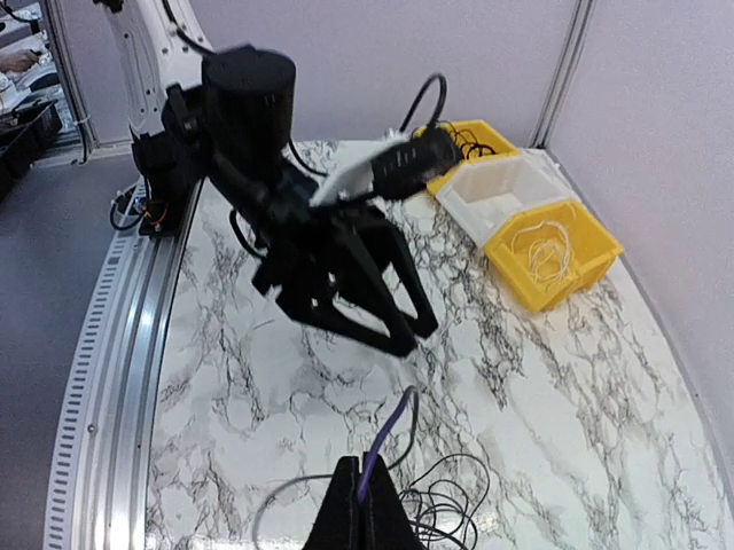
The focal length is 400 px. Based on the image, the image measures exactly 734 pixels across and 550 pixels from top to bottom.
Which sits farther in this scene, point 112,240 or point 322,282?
point 112,240

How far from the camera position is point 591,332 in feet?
1.573

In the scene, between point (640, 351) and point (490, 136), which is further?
point (490, 136)

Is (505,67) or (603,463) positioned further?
(505,67)

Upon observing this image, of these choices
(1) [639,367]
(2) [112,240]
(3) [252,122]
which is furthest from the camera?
(2) [112,240]

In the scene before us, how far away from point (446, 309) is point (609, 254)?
0.806 ft

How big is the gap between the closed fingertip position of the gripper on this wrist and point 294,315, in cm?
16.5

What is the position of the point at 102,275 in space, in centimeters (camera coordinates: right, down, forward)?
(-36.6, 0.5, 48.8)

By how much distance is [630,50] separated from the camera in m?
0.513

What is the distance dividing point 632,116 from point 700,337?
390 mm

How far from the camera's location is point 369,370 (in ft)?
1.412

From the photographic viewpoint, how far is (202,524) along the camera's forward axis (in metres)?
0.303

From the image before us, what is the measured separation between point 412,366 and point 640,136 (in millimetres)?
552

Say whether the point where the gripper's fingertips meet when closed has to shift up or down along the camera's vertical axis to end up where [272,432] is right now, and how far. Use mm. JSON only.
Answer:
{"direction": "down", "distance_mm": 111}

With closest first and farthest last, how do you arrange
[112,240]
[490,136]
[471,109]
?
[112,240] < [490,136] < [471,109]

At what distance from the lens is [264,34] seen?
61.6cm

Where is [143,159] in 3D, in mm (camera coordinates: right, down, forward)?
(-303, -159, 490)

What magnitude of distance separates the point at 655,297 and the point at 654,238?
97mm

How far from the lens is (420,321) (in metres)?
0.273

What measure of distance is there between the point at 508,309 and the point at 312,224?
0.352 m

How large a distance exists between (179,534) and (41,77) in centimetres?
159.9

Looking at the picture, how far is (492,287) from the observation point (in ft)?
1.710

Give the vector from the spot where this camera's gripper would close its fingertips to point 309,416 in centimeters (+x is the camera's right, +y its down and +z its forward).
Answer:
(-5.2, 9.8, 29.7)

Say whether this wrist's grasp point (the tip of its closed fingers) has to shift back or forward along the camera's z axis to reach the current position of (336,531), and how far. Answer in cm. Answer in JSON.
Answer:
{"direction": "back", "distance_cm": 3.2}

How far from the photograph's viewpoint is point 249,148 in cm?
23.8

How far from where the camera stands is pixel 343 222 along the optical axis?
0.787 ft

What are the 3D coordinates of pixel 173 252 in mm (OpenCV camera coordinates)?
(-263, -28, 526)
